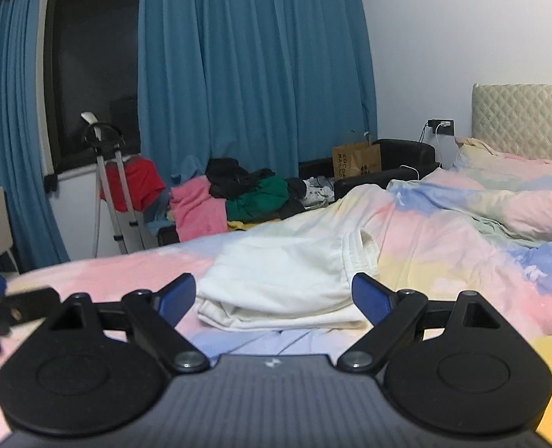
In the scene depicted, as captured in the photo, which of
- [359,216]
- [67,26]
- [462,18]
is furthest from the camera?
[67,26]

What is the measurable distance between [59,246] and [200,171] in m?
1.235

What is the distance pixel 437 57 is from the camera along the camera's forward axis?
1275 millimetres

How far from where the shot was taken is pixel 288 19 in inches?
63.78

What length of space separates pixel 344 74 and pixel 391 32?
1.580 ft

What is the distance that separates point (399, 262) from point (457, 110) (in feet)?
4.247

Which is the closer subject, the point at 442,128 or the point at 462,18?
the point at 462,18

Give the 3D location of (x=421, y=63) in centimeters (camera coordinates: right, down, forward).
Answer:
(90.6, -98.6, 140.7)

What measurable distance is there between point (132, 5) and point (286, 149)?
5.381 ft

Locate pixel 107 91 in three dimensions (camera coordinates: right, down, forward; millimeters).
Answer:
(-1196, -927, 1623)

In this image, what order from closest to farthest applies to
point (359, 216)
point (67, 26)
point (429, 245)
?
point (429, 245) < point (359, 216) < point (67, 26)

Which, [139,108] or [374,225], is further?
[139,108]

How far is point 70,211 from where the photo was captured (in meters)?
1.684

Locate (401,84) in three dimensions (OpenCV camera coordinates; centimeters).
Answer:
(84.4, -93.2, 163.2)

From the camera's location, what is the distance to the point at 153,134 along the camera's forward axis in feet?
5.322

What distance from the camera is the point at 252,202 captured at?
54.35 inches

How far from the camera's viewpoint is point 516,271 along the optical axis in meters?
0.387

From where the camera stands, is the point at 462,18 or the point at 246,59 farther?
the point at 246,59

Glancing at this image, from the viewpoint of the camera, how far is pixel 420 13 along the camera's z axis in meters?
1.235

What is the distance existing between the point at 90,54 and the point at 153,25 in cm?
58.2

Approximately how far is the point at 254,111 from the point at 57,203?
1.573 m

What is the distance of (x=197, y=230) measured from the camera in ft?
4.425

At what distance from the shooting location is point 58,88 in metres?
1.517
